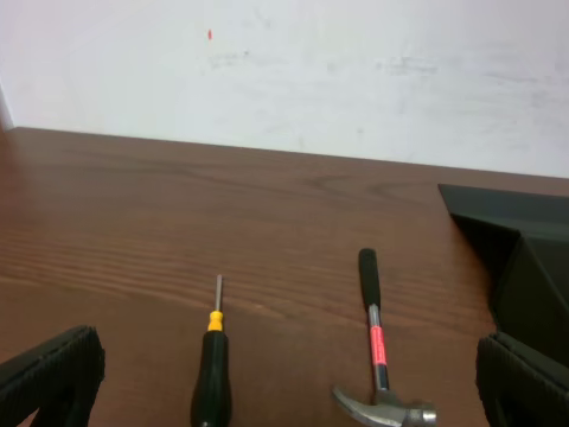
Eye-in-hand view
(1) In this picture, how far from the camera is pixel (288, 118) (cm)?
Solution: 59.4 centimeters.
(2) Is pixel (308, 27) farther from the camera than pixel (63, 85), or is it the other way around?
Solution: Pixel (63, 85).
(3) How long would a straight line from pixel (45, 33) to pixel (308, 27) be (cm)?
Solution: 40.7 centimeters.
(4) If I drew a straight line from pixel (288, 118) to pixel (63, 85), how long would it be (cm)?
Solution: 37.6 centimeters.
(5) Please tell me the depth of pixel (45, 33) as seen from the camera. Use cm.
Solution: 59.4 centimeters.
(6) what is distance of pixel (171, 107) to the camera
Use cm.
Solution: 61.9 centimeters.
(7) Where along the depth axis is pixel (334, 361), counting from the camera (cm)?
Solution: 29.1 centimeters.
